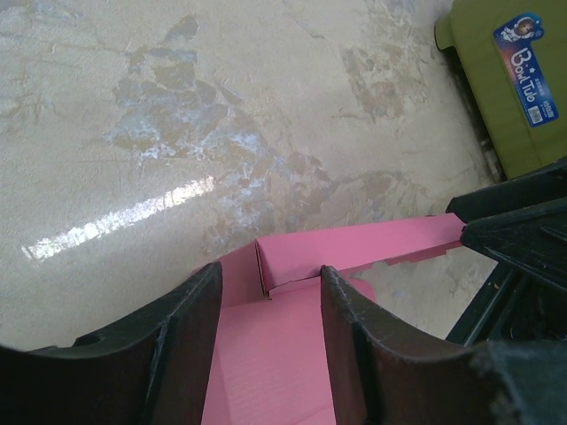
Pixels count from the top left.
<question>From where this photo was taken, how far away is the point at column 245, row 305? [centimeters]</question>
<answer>The depth of the point at column 245, row 305 is 21.8 centimeters.</answer>
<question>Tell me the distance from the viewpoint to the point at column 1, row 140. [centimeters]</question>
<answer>Seen from the camera, the point at column 1, row 140 lies at a depth of 16.7 centimeters.</answer>
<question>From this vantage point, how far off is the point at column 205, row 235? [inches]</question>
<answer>The distance from the camera to the point at column 205, row 235 is 8.5 inches.</answer>
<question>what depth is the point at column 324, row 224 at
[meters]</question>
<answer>The depth of the point at column 324, row 224 is 0.274 meters.</answer>
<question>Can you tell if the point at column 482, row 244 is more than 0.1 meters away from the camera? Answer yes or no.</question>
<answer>Yes</answer>
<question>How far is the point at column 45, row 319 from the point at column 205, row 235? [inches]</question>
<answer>The Euclidean distance from the point at column 45, row 319 to the point at column 205, row 235 measures 3.6 inches.</answer>
